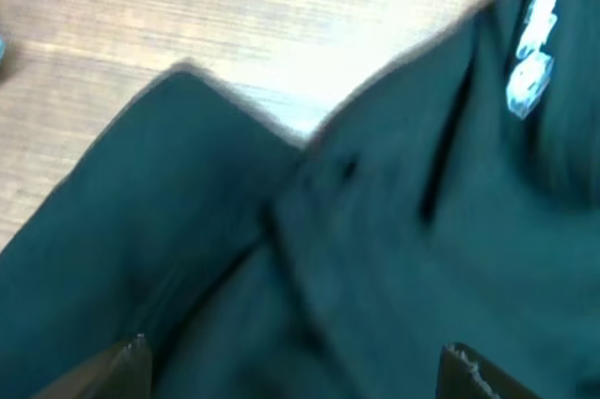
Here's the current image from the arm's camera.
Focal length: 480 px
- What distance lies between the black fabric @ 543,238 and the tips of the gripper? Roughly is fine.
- It measures 6 inches.
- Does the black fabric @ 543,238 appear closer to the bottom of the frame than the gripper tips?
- No.
